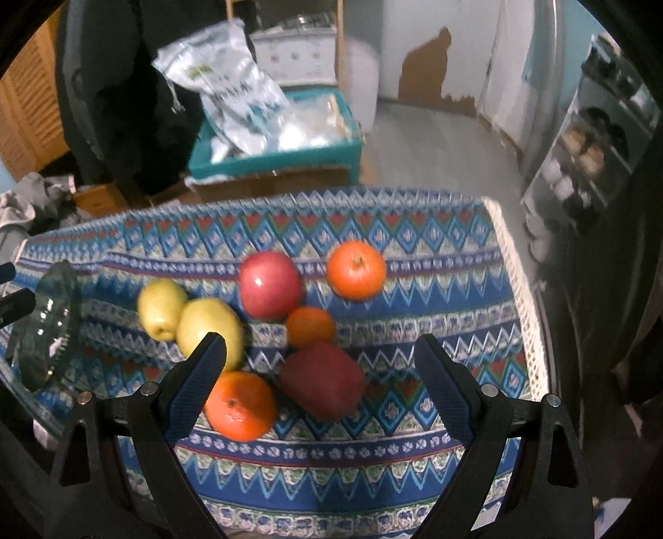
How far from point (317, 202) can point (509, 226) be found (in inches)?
35.04

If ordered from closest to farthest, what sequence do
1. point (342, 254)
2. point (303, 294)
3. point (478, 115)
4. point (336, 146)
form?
1. point (342, 254)
2. point (303, 294)
3. point (336, 146)
4. point (478, 115)

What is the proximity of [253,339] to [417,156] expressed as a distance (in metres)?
1.070

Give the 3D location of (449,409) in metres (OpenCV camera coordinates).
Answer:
(0.046, 0.051, 0.073)

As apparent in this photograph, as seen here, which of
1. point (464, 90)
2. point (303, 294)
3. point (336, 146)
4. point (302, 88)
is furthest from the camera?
point (464, 90)

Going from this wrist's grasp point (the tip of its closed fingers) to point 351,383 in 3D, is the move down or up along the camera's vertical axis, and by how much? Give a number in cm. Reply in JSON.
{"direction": "down", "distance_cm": 5.7}

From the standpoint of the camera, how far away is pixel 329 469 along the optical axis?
0.611 feet

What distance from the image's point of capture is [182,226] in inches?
12.82

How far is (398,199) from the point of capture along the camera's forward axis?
329mm

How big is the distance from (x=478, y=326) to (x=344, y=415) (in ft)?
0.594

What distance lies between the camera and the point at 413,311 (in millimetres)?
274

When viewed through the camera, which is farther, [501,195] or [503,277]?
[501,195]

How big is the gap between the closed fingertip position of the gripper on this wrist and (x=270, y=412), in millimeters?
118

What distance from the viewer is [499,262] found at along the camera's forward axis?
27.4cm

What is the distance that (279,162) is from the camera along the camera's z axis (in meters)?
0.460

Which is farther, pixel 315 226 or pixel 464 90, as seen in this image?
pixel 464 90

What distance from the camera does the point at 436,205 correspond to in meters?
0.321

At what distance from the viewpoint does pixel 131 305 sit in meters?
0.273

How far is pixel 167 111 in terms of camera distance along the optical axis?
1.558 ft

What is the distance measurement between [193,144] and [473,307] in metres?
0.715

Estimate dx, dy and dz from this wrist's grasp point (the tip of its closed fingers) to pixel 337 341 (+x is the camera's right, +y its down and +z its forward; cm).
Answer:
(1.6, 4.2, 13.7)

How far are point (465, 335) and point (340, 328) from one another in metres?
0.143

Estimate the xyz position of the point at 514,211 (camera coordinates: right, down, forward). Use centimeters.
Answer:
(82.4, -24.3, 84.2)

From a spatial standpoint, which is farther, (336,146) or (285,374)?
(336,146)

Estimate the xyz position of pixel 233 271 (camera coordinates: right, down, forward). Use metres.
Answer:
(-0.110, 0.004, 0.307)

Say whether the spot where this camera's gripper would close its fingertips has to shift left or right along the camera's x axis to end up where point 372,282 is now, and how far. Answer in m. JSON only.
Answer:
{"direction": "right", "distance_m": 0.050}

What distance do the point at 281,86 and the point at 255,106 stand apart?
0.623 ft
